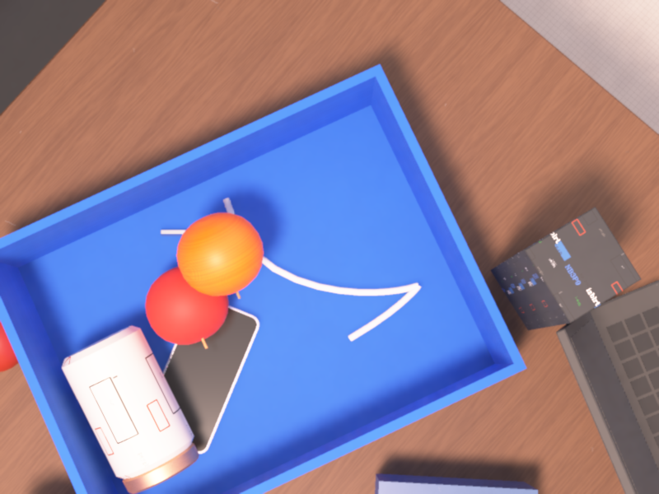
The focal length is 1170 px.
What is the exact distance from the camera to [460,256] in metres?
1.040

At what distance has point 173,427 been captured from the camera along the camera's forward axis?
1.060m

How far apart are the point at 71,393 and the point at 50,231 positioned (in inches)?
6.64

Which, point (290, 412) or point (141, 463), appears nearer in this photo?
point (141, 463)

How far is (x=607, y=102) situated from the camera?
46.01 inches

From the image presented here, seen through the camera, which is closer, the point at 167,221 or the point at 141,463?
the point at 141,463

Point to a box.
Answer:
[566,272]

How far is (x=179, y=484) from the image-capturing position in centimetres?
112.7

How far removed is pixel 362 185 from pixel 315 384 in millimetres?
201

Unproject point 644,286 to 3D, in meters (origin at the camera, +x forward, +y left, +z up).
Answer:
(1.139, -0.307, -0.039)

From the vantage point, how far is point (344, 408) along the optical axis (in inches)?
44.68

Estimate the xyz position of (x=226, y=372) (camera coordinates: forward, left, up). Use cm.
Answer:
(113.0, 9.9, -12.1)

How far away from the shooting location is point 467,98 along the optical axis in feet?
3.835

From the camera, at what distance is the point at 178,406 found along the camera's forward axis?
108.4 centimetres

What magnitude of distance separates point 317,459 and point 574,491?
0.278 m

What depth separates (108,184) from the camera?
1160mm

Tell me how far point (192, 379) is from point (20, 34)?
0.404m

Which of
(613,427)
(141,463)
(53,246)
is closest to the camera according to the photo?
(613,427)
